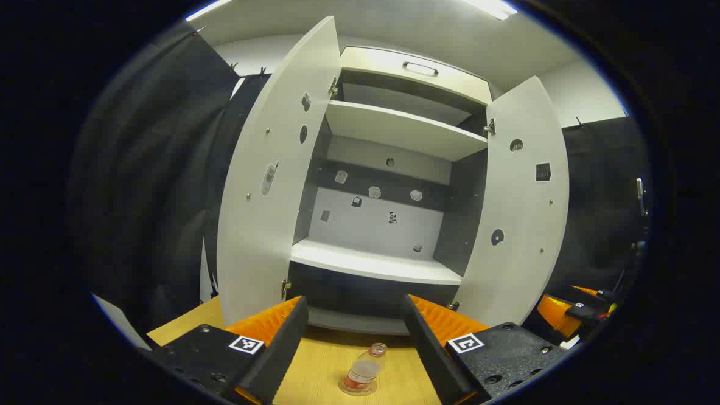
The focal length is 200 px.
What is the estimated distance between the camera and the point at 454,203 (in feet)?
2.09

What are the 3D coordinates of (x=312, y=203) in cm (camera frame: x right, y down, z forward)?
(-16.4, 0.3, 65.8)

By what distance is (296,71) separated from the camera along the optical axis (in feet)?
0.75

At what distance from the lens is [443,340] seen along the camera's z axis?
0.231 feet

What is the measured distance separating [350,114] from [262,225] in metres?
0.43

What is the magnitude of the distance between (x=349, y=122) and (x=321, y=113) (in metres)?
0.16

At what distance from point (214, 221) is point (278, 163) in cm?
81.8

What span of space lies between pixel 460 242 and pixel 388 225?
0.909 feet

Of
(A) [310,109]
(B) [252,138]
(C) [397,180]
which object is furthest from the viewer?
(C) [397,180]

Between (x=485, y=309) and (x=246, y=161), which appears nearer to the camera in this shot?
(x=246, y=161)

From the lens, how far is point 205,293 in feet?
2.49

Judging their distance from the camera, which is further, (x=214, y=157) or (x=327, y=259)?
(x=214, y=157)

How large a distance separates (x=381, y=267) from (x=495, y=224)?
0.32 m

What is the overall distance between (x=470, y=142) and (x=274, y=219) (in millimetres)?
558

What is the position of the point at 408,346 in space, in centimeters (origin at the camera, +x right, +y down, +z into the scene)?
(16.8, 55.8, 47.4)

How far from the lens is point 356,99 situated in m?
0.66

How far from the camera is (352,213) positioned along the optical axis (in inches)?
28.02

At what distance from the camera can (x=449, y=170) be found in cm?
72.8

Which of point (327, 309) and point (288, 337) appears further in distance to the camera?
point (327, 309)

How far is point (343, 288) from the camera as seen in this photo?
64.3cm

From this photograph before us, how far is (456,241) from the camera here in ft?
1.84

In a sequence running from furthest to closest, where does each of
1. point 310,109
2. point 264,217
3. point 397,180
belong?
point 397,180 → point 310,109 → point 264,217

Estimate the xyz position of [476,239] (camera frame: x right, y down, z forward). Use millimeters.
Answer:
(305, 108, 434)
